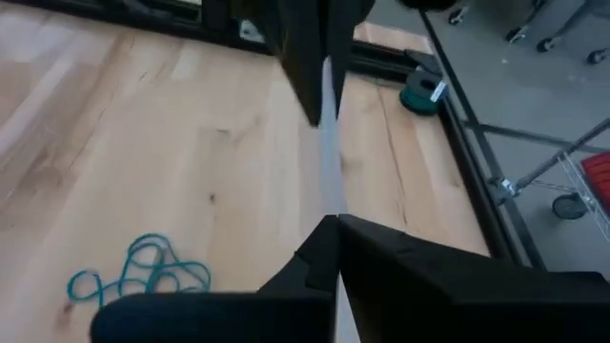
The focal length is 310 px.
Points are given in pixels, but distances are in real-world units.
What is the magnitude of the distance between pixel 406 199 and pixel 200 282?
0.248 m

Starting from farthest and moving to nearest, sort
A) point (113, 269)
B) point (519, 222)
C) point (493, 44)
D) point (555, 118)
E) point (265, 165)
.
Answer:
1. point (493, 44)
2. point (555, 118)
3. point (519, 222)
4. point (265, 165)
5. point (113, 269)

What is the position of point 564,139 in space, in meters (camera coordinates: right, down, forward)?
(1.593, -0.207, 1.881)

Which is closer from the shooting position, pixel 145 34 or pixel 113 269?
pixel 113 269

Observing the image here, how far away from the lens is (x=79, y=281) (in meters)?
0.244

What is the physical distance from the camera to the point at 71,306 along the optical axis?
0.234 m

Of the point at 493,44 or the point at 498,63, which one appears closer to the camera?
the point at 498,63

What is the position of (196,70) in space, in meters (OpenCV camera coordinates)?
(-0.152, -0.142, 0.423)

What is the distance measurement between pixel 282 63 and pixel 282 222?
0.679 ft

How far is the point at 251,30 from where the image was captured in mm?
465

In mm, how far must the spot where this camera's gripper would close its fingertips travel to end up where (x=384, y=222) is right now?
254

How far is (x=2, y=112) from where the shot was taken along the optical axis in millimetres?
317

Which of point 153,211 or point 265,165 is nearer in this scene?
point 153,211

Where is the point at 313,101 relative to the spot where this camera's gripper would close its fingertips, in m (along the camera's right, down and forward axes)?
(-0.008, -0.047, 0.012)

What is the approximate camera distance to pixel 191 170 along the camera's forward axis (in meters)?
0.329

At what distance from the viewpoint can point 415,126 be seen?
1.522 feet

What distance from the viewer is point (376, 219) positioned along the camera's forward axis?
1.142ft

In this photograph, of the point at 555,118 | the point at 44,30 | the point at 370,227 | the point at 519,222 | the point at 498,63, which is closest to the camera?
the point at 370,227

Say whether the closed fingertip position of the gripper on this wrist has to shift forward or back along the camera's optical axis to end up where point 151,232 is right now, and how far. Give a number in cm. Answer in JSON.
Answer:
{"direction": "forward", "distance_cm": 17.2}

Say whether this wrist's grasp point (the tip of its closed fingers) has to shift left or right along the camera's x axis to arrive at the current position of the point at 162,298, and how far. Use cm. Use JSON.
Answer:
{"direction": "left", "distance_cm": 2.7}

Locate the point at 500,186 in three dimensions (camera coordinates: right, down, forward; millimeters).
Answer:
(841, 57, 1325)

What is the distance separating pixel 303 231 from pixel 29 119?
310mm

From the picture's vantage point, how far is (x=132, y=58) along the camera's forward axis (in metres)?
0.407

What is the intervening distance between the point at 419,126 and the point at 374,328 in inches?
17.30

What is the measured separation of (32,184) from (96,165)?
5.2 centimetres

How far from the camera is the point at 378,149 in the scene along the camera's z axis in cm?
41.6

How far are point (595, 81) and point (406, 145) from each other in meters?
3.108
